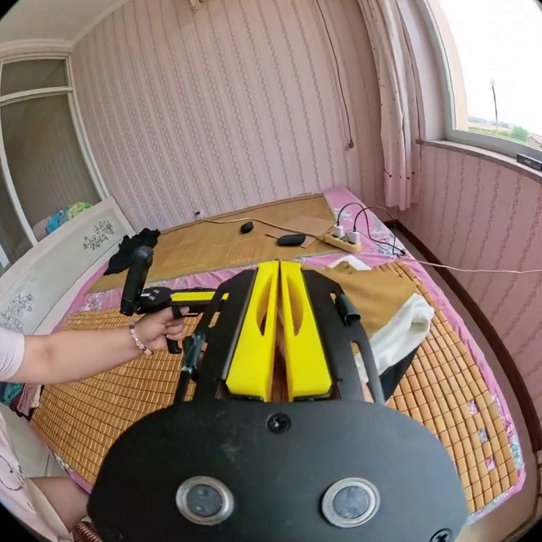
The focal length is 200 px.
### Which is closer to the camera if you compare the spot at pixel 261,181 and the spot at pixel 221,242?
The spot at pixel 221,242

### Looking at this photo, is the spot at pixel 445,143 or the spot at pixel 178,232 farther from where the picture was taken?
The spot at pixel 178,232

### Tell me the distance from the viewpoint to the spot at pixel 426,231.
1.28 metres

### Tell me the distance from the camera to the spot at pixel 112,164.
1.43 metres

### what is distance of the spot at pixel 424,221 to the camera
1.27 metres

